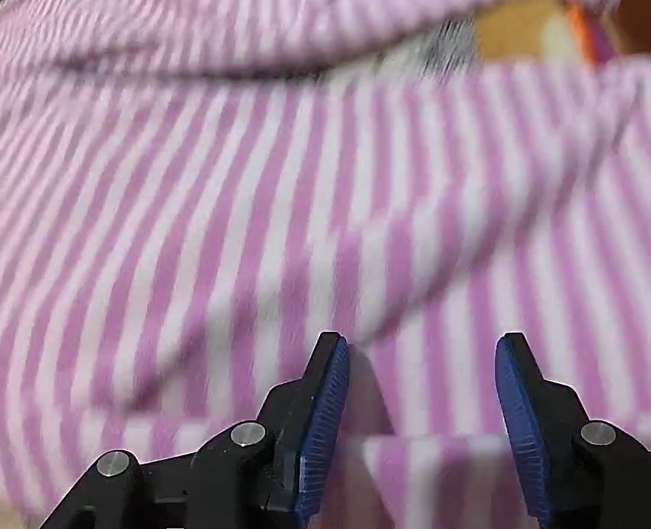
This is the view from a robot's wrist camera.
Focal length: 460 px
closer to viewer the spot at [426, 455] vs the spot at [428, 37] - The spot at [426, 455].
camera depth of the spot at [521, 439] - 8.3 cm.
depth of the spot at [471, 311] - 12.9 cm.
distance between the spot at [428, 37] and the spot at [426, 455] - 19.0 cm.
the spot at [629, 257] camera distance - 12.1 cm.
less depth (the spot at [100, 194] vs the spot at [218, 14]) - The spot at [100, 194].
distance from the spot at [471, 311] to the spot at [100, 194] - 15.9 cm.
